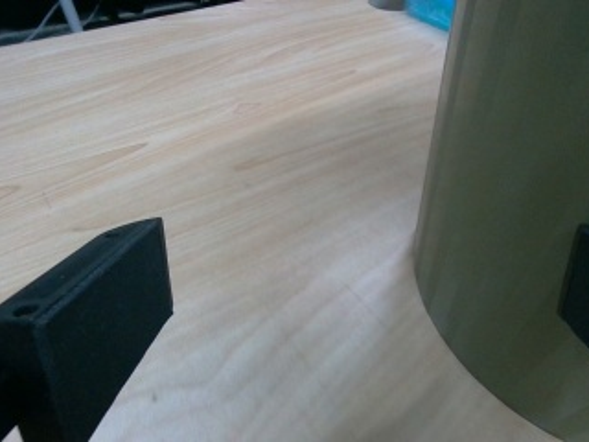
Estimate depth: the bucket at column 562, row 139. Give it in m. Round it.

0.08 m

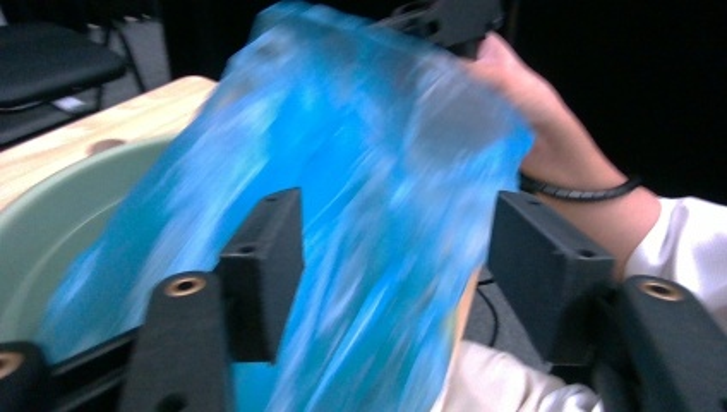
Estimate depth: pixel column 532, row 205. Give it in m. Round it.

0.09 m

